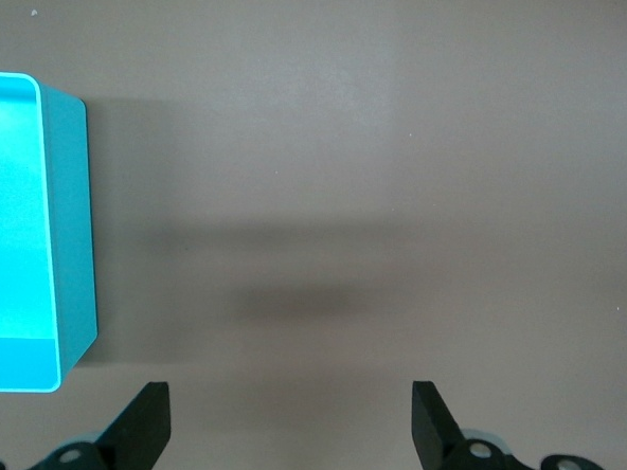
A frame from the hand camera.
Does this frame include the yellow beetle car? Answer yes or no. No.
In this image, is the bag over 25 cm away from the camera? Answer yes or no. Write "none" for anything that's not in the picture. none
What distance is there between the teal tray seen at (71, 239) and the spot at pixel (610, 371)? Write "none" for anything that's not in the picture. 71.6 cm.
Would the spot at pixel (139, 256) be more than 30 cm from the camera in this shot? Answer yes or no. Yes.
